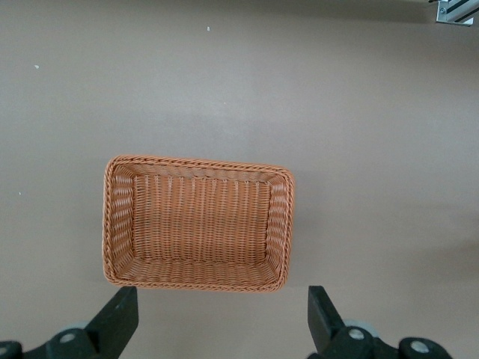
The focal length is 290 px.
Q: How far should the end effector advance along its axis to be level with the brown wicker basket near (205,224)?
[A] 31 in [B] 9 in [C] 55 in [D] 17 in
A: [D]
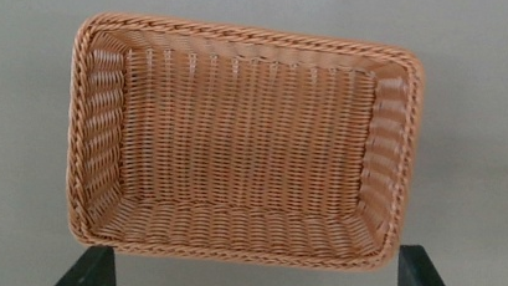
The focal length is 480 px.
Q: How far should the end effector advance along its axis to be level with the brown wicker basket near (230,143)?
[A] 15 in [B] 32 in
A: [A]
